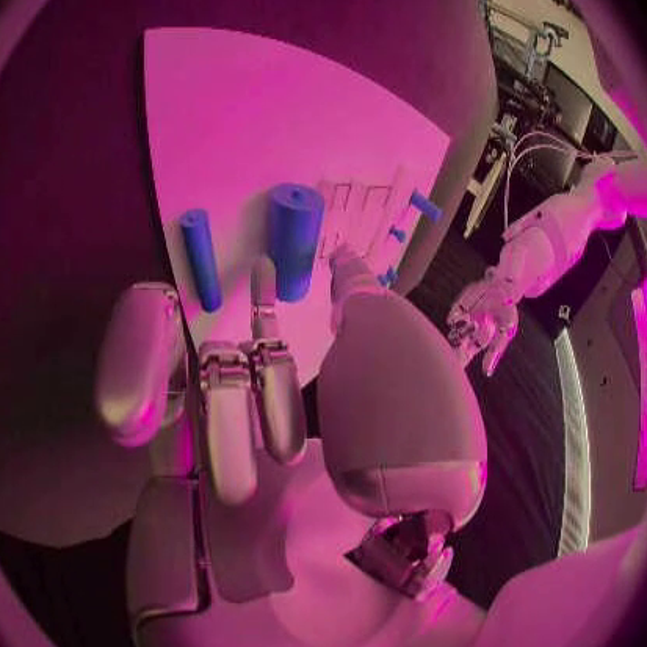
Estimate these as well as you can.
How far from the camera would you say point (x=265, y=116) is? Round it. 4 inches.
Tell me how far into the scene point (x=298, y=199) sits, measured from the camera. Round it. 4 inches.
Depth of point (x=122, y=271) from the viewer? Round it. 3 inches.
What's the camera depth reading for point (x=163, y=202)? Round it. 3 inches.
